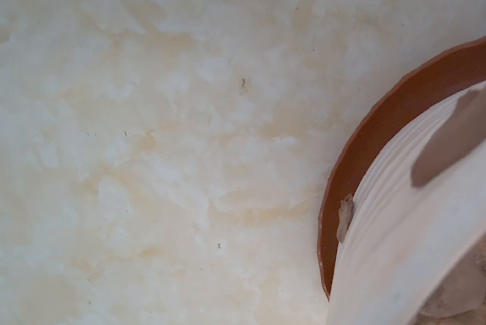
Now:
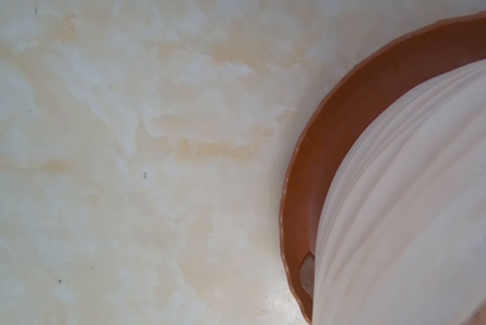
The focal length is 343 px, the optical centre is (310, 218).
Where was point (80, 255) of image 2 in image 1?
[175, 323]
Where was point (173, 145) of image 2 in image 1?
[240, 216]
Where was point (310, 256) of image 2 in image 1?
hidden
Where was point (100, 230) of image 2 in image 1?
[188, 298]
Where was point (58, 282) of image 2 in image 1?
out of view
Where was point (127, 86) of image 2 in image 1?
[197, 174]
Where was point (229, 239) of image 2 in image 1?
[298, 290]
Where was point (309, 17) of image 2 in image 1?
[339, 84]
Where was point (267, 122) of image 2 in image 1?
[317, 180]
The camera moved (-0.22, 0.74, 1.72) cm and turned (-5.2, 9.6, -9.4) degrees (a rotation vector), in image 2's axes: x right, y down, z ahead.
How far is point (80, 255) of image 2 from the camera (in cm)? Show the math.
Same point in image 1: (175, 323)
Lens distortion: small, but non-square pixels can throw off triangulation
Depth ≈ 22.3 cm
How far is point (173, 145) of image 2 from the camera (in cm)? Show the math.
Same point in image 1: (240, 216)
Lens distortion: small, but non-square pixels can throw off triangulation
Depth ≈ 20.1 cm
